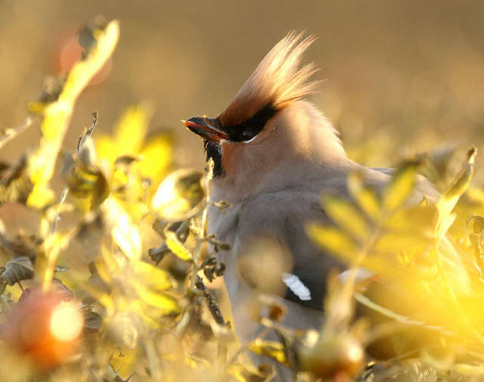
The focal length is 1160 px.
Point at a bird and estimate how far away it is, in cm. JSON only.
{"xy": [277, 186], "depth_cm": 38.7}
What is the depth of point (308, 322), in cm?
33.5
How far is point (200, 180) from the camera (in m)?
0.23
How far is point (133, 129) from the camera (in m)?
0.25
